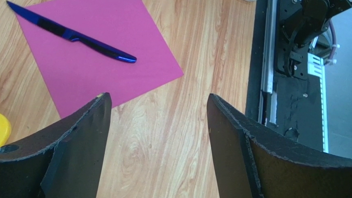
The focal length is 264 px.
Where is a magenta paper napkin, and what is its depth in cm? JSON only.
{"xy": [124, 23], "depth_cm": 44.4}
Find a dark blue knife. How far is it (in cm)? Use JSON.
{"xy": [71, 34], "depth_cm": 40.5}
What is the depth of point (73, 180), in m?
0.086
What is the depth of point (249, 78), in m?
0.482
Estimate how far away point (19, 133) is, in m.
0.337
